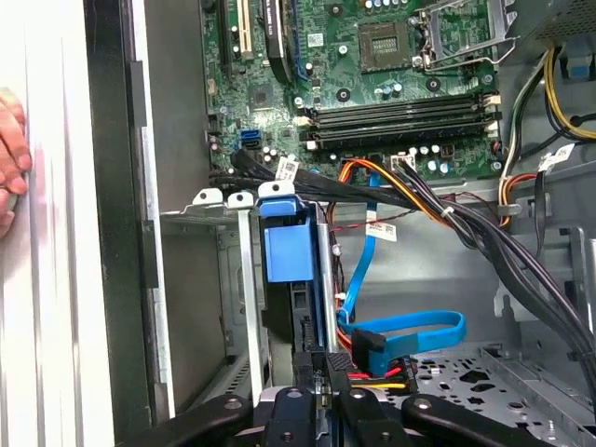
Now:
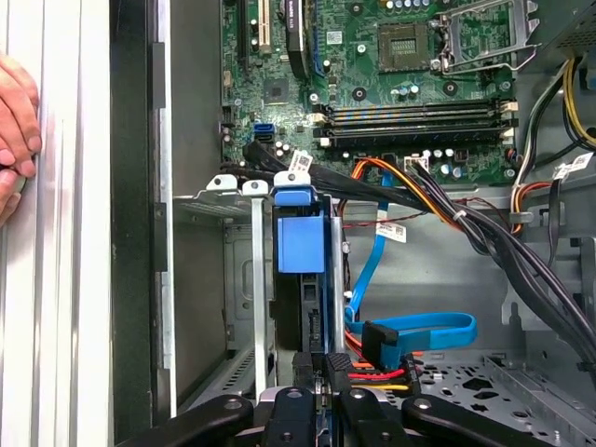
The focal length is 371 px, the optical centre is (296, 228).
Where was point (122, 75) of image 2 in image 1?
[102, 97]
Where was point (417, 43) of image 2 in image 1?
[398, 41]
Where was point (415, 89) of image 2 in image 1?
[399, 87]
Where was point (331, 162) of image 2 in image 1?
[319, 164]
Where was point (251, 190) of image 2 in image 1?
[237, 202]
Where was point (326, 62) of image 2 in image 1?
[308, 65]
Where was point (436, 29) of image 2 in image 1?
[416, 26]
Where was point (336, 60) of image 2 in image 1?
[319, 63]
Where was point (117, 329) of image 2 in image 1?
[112, 347]
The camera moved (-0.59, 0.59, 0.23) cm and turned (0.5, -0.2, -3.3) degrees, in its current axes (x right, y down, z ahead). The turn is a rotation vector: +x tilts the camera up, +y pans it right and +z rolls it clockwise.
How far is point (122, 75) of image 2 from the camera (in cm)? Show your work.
Same point in image 1: (102, 97)
Lens distortion: small
With the camera's turn undone = (102, 97) rotated by (-0.5, 0.2, 3.3) degrees = (112, 90)
Disparity in y = 90 - 75 = 15 px
Pixels from centre = 90 - 228 = -138 px
Depth = (focal length × move down - pixels from centre × move ahead) / disparity = (371 × 0.59 - (-138) × 0.23) / 15 = (218.89 - (-31.74)) / 15 = 250.63 / 15 = 16.7 cm
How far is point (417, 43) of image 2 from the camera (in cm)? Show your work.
Same point in image 1: (398, 41)
Lens distortion: small
With the camera's turn undone = (398, 41) rotated by (-0.5, 0.2, 3.3) degrees = (409, 51)
Disparity in x = 409 - 417 = -8 px, too small to triangulate
Estimated depth ≈ 31.1 cm
